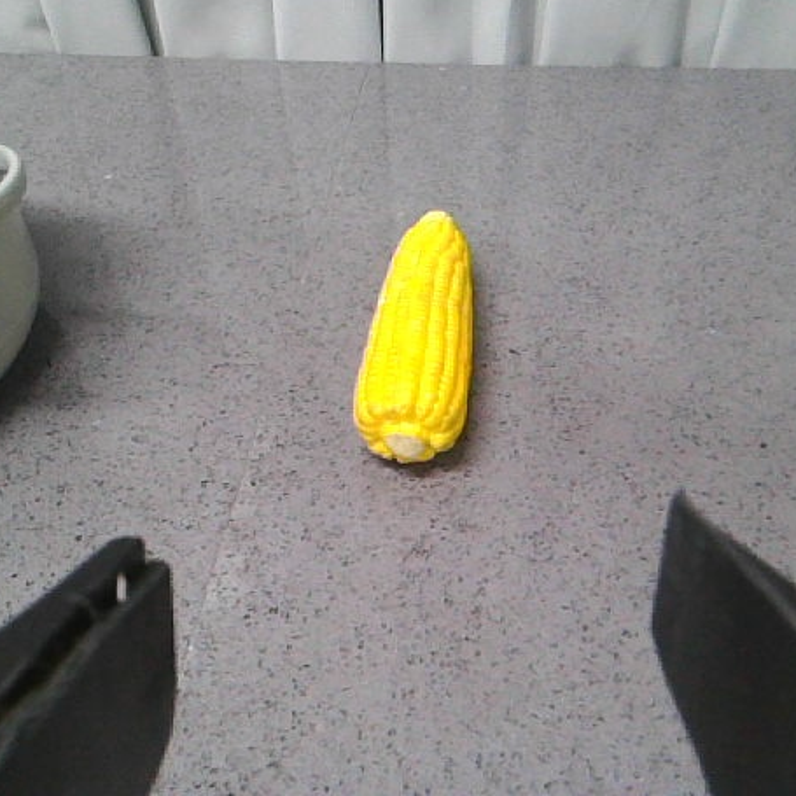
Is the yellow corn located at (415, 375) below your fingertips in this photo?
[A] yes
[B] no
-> B
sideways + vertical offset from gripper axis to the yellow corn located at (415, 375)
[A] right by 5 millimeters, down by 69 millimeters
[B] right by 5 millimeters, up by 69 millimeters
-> A
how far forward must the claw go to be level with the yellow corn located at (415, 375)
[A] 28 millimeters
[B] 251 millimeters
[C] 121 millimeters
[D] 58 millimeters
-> B
